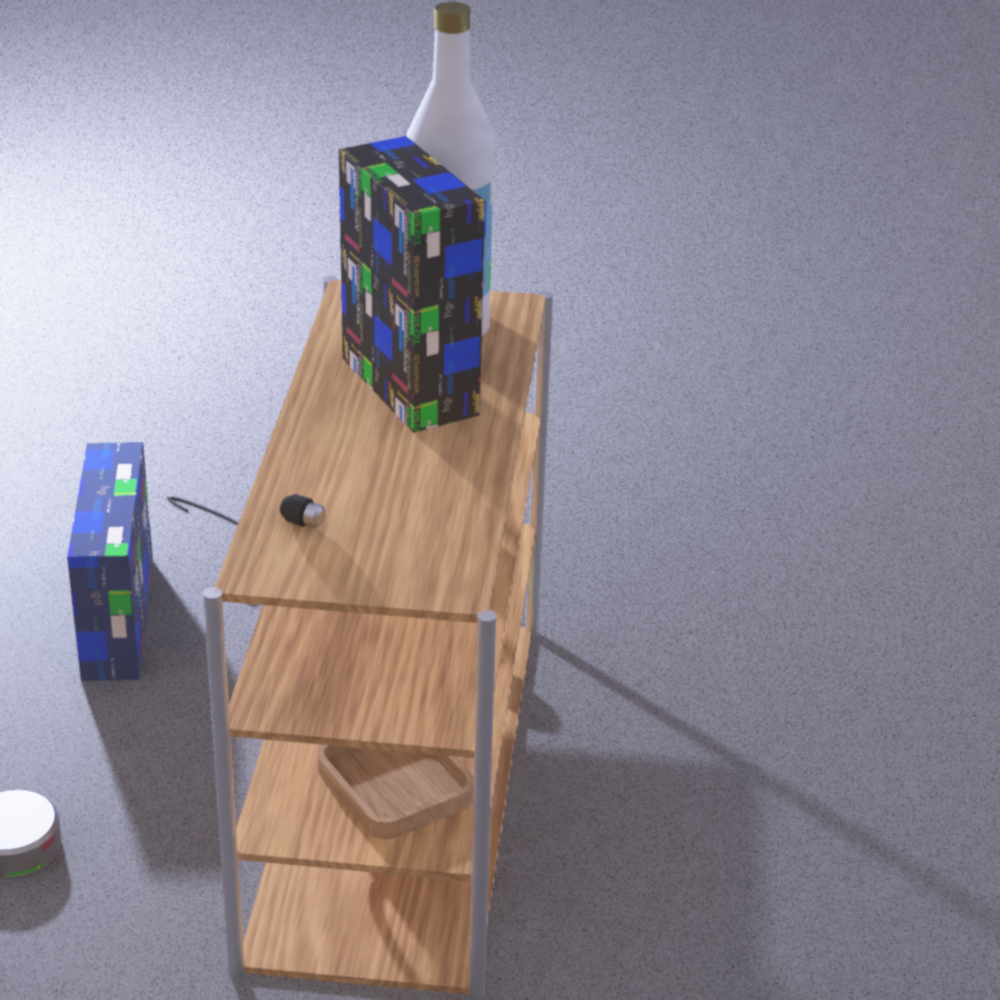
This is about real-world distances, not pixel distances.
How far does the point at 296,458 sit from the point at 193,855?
41.8cm

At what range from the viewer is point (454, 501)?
165.4 centimetres

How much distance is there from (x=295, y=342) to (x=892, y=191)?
991mm

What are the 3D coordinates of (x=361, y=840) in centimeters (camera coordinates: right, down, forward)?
(-11.4, 28.1, 170.5)

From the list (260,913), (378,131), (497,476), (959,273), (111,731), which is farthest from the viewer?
(378,131)

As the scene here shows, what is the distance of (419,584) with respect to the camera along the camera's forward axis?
1559 mm

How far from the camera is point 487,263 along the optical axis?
1.846 m

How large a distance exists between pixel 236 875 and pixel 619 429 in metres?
0.980

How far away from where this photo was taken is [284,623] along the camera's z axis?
173.1 cm

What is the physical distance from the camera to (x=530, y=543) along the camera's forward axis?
81.42 inches

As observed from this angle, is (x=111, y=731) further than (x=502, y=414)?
Yes

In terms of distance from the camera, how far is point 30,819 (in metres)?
1.868

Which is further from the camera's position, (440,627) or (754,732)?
(754,732)

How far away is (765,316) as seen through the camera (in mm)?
2768

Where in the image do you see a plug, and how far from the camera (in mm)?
[302,511], 1608 mm

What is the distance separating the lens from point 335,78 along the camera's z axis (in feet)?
11.203

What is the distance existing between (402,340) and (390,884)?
0.497 metres

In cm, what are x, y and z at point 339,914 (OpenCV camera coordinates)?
(-14.1, 36.5, 181.6)
